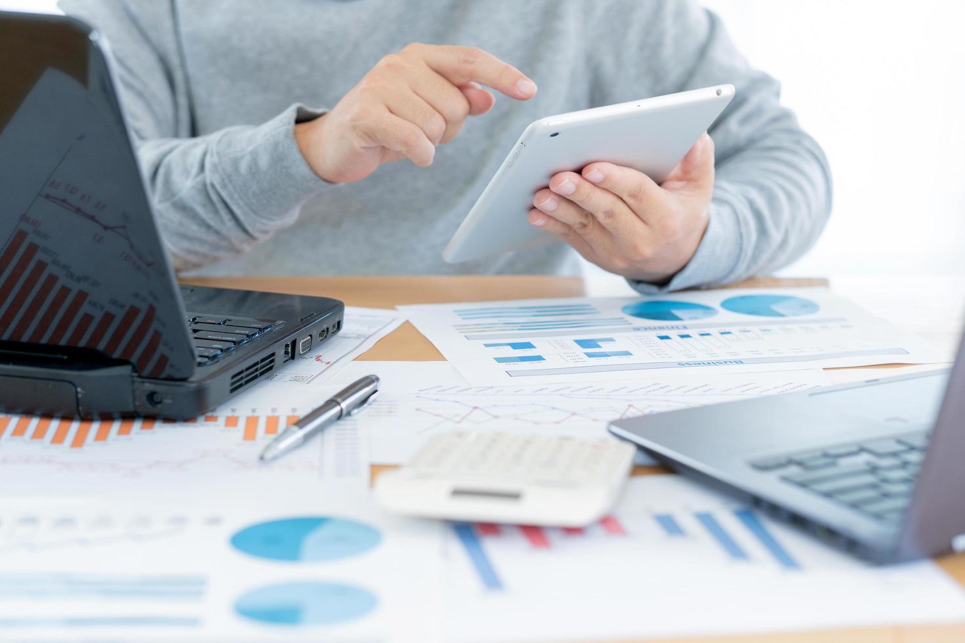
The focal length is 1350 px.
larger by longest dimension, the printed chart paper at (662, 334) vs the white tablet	The printed chart paper
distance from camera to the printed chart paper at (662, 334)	82.5 cm
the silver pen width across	0.9 cm
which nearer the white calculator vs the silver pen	The white calculator
